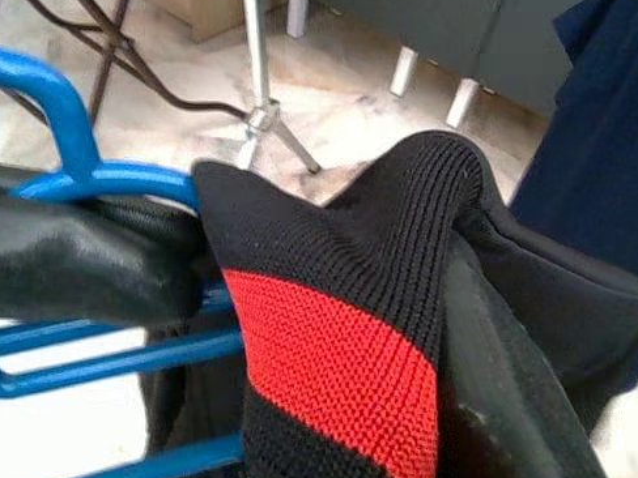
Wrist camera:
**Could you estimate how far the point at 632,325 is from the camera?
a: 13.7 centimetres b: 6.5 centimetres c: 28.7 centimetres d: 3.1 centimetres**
a

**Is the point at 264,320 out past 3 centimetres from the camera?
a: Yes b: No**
a

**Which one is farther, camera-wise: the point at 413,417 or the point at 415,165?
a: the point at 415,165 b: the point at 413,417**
a

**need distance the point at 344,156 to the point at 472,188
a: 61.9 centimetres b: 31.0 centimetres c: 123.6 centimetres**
c

